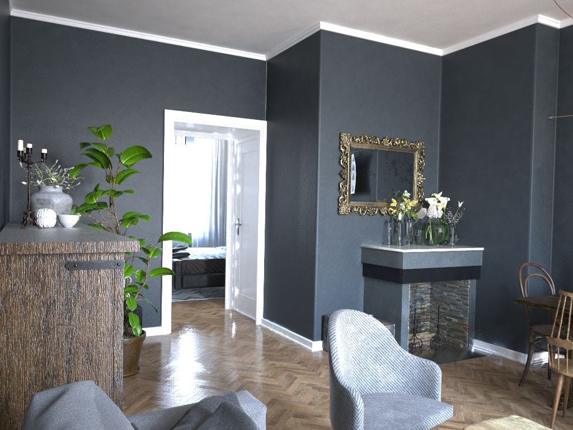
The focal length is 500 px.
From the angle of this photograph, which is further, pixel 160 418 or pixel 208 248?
pixel 208 248

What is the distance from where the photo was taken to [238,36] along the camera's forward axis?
16.1 feet

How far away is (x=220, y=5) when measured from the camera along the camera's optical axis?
4.18 m

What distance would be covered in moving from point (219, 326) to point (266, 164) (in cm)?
185

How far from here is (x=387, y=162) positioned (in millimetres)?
4914

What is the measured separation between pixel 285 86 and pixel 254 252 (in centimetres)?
193

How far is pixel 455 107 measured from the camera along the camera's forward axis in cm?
507

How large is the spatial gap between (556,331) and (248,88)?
3756 millimetres

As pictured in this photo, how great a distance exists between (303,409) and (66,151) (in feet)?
10.4

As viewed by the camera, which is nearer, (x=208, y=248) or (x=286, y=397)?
(x=286, y=397)

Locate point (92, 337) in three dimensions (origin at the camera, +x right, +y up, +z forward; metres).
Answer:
(-0.68, -0.40, 1.73)

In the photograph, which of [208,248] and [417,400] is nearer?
[417,400]

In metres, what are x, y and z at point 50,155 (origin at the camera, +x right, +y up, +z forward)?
(-2.16, 0.61, 4.54)

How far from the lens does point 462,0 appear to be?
399cm

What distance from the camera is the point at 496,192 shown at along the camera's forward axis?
4.62 metres

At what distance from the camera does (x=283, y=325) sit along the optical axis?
513 cm

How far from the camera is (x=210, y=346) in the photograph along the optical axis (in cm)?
465

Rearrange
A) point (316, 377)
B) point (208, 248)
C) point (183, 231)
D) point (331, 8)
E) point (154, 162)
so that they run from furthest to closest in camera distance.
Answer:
point (183, 231)
point (208, 248)
point (154, 162)
point (331, 8)
point (316, 377)

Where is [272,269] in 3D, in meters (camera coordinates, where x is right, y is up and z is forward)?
(-0.15, -0.50, 5.36)

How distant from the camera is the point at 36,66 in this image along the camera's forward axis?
14.6 ft

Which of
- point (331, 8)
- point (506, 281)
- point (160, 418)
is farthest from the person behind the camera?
point (506, 281)

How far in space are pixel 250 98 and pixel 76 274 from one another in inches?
160

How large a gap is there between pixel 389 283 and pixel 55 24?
152 inches
